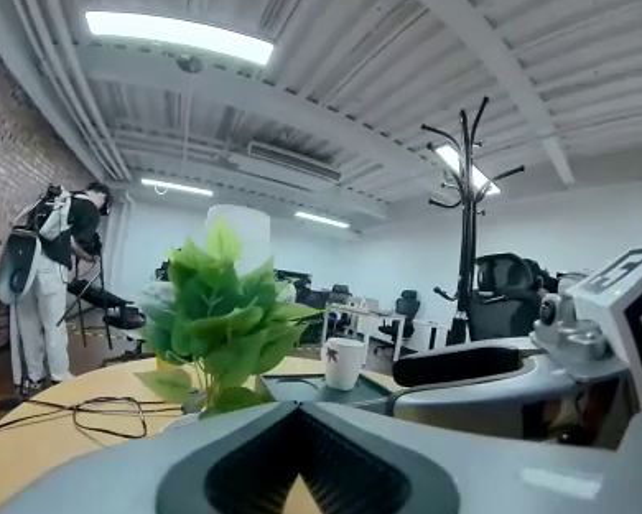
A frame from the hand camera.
the point at (x=437, y=223) vs the point at (x=277, y=353), which is further away
(a) the point at (x=437, y=223)
(b) the point at (x=277, y=353)

a

Can you measure the point at (x=277, y=353) to the plant at (x=224, y=305)?
(a) 0.04 meters
(b) 0.03 meters
(c) 0.07 meters

c

Verify: the plant at (x=224, y=305) has smaller depth from the camera than the point at (x=79, y=152).
(a) No
(b) Yes

b

Judging by depth only, is the point at (x=190, y=140) nearer to the viewer than the point at (x=153, y=168)?
(a) No
(b) Yes

b

